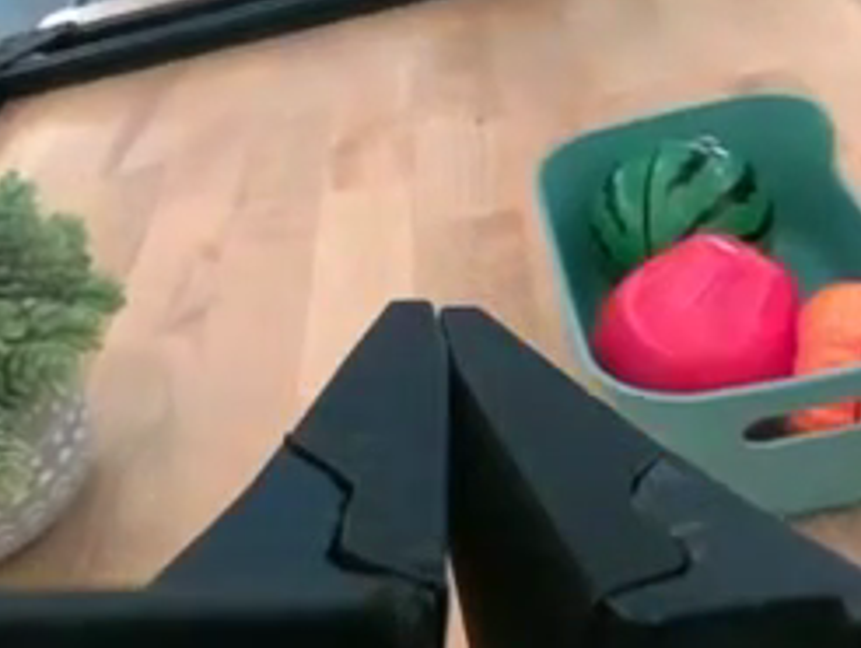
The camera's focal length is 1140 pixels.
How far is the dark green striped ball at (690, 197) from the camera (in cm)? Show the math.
Physical size: about 5.3 cm
Edges: (593, 220), (757, 182)
Size in the image = sqrt((757 - 593)^2 + (220 - 182)^2) = 168 px
Distance = focal length * physical size / size in the image = 1140 * 5.3 / 168 = 36.0 cm
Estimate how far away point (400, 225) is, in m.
0.505
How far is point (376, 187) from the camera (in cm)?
54.3
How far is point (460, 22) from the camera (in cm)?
68.9
